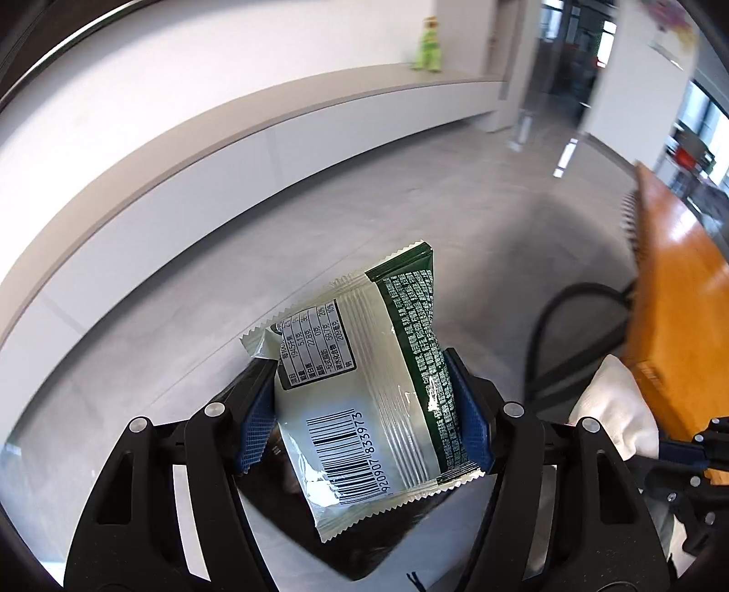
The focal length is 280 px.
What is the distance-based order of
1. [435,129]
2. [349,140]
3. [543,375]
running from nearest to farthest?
1. [543,375]
2. [349,140]
3. [435,129]

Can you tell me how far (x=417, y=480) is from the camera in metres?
0.08

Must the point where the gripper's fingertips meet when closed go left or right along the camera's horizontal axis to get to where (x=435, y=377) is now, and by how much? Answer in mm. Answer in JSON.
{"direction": "right", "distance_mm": 23}

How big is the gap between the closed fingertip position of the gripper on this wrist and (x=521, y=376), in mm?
526

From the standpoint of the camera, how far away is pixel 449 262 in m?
0.67

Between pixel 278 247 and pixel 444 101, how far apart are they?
0.71 meters

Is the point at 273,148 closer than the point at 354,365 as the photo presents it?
No

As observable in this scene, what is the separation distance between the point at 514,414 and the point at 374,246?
0.64m

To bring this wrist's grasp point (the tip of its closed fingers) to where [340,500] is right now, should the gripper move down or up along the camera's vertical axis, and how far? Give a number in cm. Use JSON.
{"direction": "down", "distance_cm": 4.1}

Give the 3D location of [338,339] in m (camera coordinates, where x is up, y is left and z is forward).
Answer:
(-0.016, 0.009, 0.096)

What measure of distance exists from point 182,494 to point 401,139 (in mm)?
1322

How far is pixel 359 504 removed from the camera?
0.268ft

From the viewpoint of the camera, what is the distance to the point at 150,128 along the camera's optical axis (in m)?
0.42

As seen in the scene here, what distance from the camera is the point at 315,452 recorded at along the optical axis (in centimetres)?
8.5

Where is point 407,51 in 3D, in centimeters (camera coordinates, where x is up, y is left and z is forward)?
(88.2, -15.1, 74.1)

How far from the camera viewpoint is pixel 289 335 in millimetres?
99

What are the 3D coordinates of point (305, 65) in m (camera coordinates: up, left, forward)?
(0.635, 0.169, 0.586)

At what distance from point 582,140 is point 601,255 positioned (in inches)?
57.08

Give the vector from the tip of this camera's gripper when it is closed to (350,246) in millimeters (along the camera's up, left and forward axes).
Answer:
(147, 38, 559)

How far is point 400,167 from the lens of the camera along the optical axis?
89.8 centimetres

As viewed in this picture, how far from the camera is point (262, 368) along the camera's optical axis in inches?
3.67

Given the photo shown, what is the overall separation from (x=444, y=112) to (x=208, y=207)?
31.35 inches

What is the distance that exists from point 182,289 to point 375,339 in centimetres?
68.9

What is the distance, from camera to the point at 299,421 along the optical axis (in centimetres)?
8.9

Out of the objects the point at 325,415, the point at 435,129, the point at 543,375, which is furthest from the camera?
the point at 435,129

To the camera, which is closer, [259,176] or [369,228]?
[259,176]

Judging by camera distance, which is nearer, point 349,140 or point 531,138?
point 349,140
